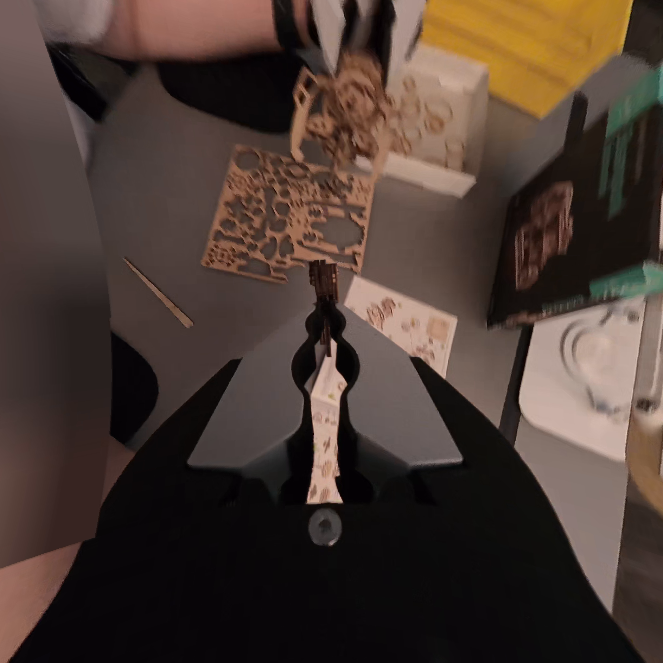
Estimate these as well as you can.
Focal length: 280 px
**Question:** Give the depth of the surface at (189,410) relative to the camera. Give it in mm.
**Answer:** 78 mm

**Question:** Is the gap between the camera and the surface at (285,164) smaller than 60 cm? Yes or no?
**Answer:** yes

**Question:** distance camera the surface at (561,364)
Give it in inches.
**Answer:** 14.3 in

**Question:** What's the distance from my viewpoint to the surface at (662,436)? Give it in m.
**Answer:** 0.209 m

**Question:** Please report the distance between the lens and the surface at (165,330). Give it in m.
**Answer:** 0.302 m

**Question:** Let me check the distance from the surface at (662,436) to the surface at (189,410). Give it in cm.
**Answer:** 31.3 cm

